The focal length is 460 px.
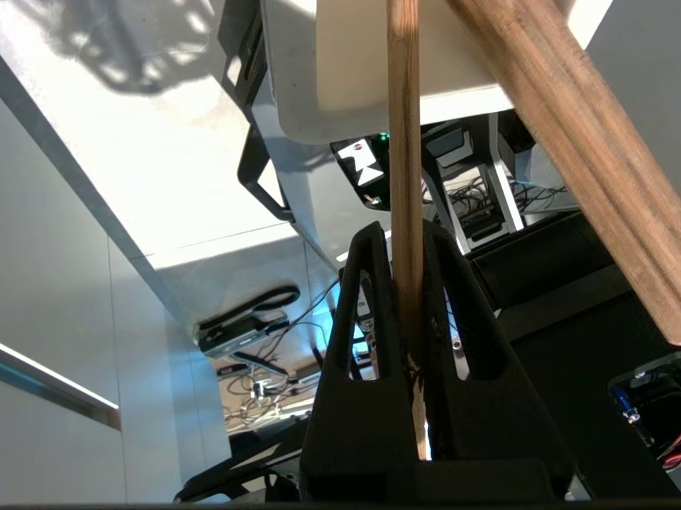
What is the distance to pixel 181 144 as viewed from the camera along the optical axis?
826 mm

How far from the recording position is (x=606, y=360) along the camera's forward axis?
305 mm

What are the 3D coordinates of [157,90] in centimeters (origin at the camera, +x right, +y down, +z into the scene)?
(-28.1, -25.4, 72.7)

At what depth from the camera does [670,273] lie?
0.327 feet

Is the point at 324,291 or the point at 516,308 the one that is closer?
the point at 516,308

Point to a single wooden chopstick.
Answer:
(405, 142)

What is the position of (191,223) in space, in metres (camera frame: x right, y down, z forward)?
(-0.316, -0.067, 1.001)

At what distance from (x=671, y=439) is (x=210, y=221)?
34.59 inches

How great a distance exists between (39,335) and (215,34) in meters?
0.46

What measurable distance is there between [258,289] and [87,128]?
644 millimetres

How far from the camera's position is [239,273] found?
3.946ft

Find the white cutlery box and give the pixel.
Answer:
[350,71]

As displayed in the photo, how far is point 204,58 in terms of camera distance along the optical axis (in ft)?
2.30

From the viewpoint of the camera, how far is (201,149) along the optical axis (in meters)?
0.85

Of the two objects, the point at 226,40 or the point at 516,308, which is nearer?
the point at 516,308

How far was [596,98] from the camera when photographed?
0.11 metres

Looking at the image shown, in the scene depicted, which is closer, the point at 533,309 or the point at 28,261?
the point at 533,309

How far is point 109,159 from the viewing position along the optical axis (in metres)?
0.81

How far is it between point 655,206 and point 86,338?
28.06 inches
